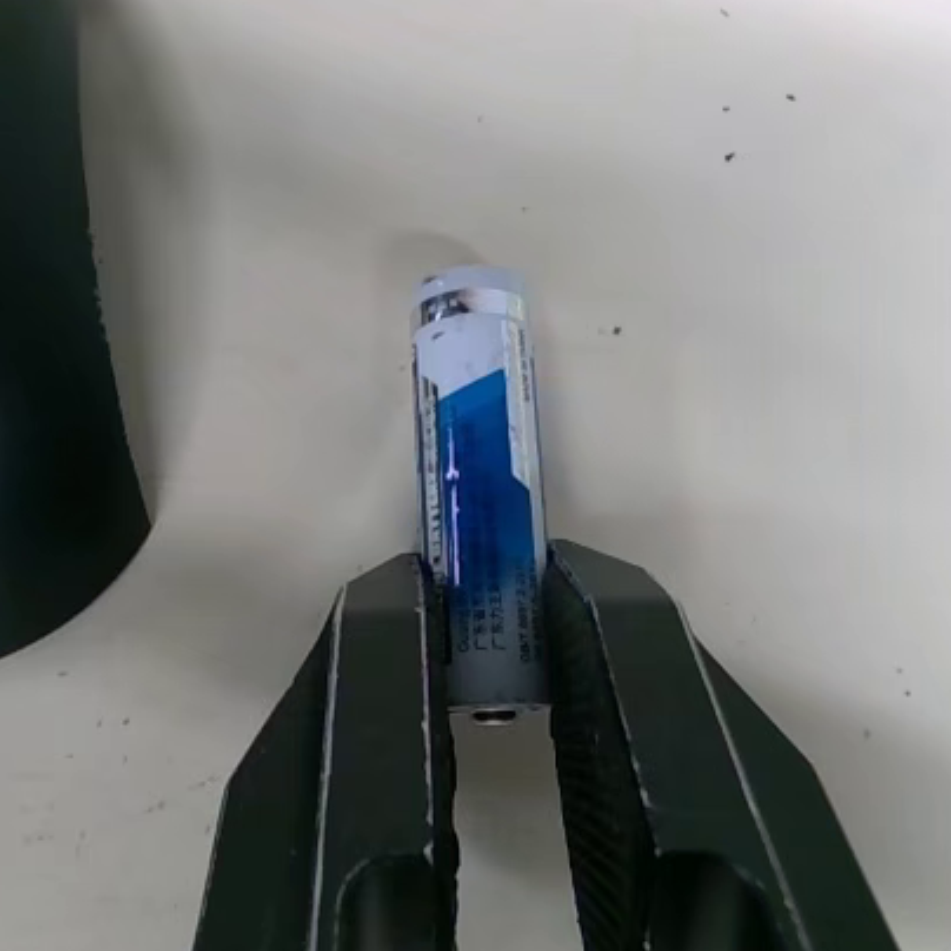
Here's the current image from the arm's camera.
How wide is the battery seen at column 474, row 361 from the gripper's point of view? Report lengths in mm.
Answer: 12 millimeters
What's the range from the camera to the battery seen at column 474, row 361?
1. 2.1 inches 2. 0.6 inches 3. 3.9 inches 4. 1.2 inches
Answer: 3
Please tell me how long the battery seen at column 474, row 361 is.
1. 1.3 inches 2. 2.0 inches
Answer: 2
